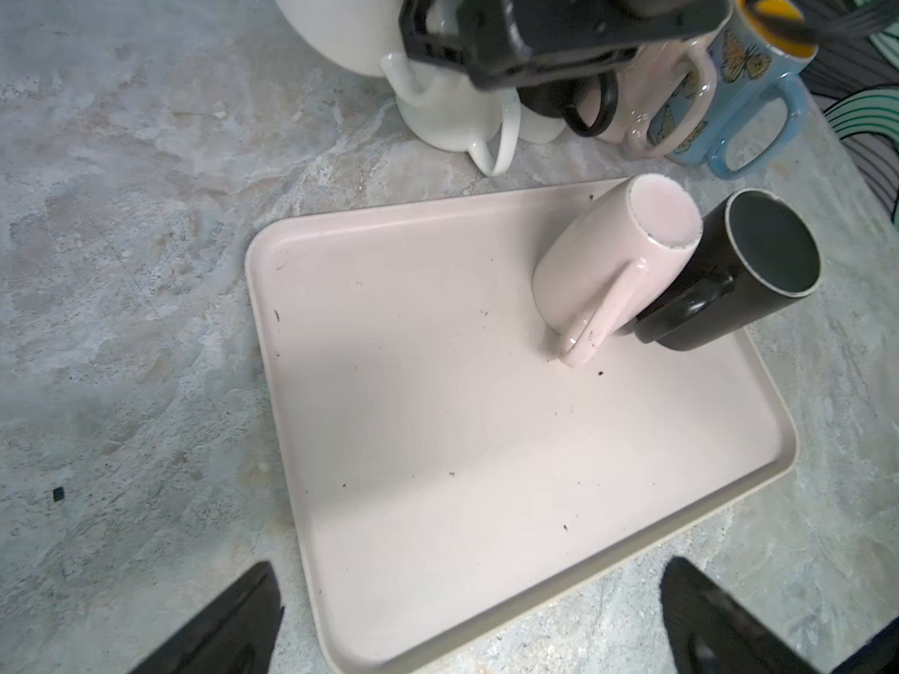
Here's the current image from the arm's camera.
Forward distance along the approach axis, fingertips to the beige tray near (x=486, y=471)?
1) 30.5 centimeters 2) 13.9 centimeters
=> 2
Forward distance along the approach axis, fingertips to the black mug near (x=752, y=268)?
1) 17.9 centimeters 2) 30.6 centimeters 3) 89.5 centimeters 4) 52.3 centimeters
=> 1
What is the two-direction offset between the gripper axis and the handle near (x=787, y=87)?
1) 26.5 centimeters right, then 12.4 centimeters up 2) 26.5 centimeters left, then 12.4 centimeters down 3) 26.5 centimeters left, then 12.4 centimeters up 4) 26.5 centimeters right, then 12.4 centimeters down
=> 1
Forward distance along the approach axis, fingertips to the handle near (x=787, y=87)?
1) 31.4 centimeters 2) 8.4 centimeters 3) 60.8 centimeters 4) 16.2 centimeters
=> 1
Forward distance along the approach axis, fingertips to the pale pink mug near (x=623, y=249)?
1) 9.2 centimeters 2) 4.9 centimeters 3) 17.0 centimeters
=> 3
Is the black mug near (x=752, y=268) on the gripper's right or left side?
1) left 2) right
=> 2
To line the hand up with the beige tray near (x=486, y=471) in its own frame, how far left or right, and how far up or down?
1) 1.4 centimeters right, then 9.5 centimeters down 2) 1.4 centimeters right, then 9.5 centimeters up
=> 1
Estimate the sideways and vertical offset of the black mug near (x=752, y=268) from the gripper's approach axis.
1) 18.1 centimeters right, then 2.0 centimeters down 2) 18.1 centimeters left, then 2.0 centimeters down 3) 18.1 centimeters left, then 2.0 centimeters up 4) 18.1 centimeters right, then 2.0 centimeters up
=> 4
